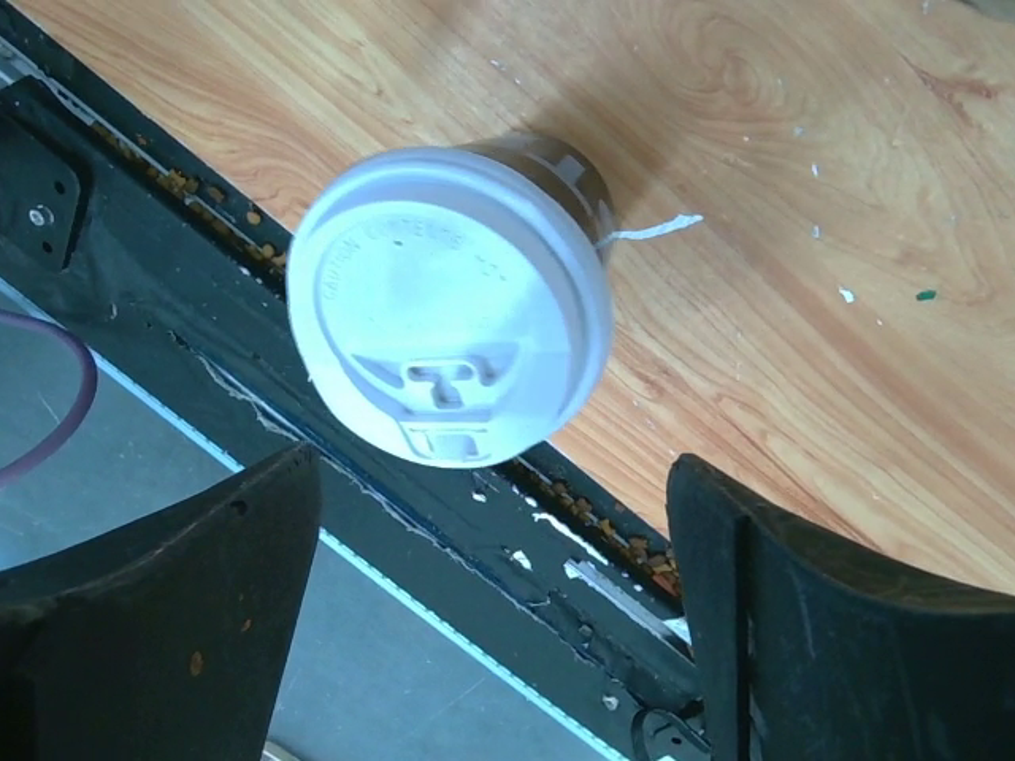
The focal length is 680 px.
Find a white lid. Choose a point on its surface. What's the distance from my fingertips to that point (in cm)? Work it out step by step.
Where the fingertips would meet: at (492, 459), depth ≈ 14.9 cm
White lid: at (449, 294), depth ≈ 17.0 cm
Forward = object depth - fingertip depth = 17.0 - 14.9 = 2.1 cm
Right of the fingertips ≈ -1.2 cm
Down from the fingertips ≈ -3.9 cm
Straight-line distance = √(forward² + right² + down²) = √(2.1² + (-1.2)² + (-3.9)²) = 4.6 cm
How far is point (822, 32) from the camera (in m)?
0.206
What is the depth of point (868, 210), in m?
0.226
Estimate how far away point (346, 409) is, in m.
0.192
